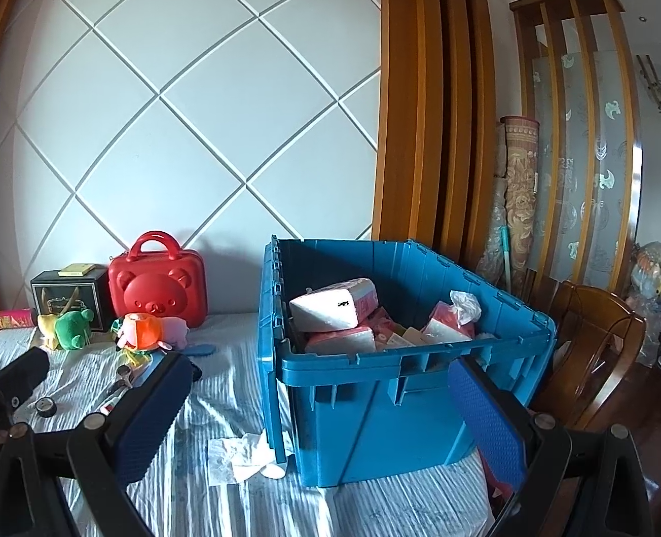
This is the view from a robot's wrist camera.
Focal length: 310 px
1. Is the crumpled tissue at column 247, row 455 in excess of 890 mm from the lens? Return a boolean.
false
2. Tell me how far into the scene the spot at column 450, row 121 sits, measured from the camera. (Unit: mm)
around 963 mm
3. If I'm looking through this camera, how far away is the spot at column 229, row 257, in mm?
around 985 mm
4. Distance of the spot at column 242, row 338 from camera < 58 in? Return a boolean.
true
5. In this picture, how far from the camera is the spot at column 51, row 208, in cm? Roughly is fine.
around 71 cm
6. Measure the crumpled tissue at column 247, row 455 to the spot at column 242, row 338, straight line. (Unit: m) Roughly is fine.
around 0.43 m
